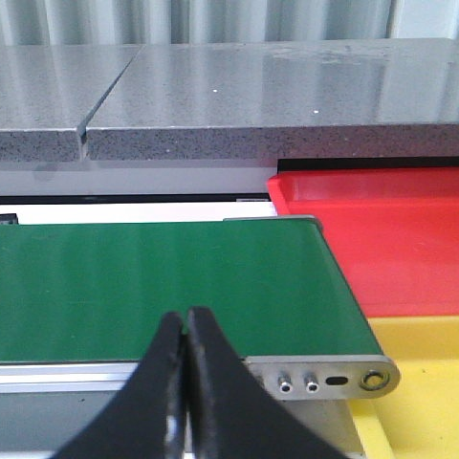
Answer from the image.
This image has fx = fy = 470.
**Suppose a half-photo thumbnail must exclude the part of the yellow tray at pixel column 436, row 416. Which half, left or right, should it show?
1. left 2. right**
1. left

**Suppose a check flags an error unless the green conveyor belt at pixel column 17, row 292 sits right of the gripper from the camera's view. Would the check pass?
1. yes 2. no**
2. no

